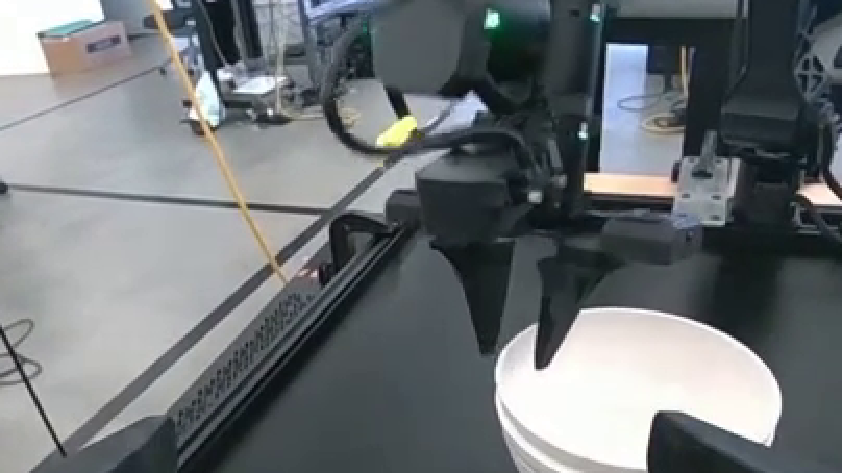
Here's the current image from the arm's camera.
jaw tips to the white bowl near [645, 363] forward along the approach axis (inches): 11.4
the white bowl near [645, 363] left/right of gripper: right
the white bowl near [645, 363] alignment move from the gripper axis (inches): 6.7 to the right / 4.2 down
